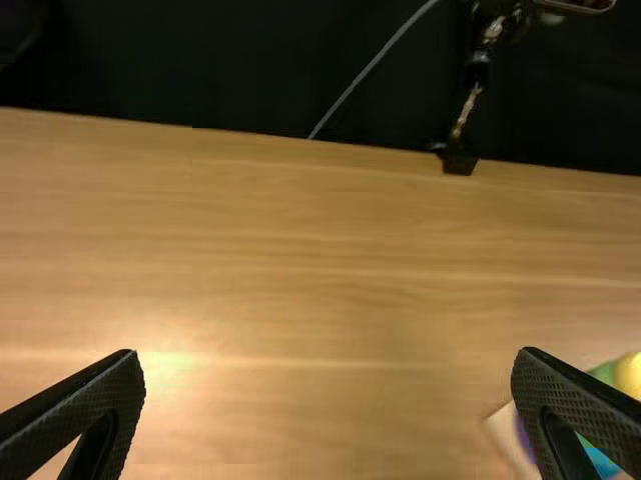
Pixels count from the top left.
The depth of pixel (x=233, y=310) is 15.3 inches.
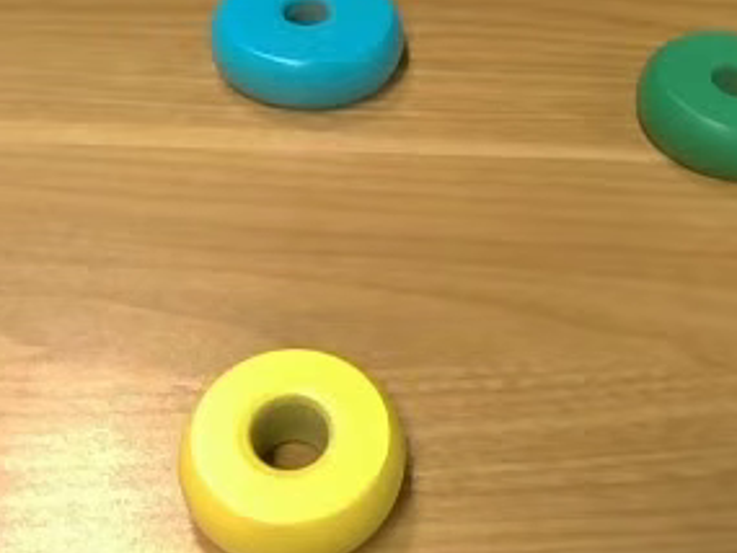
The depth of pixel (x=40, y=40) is 13.3 inches.
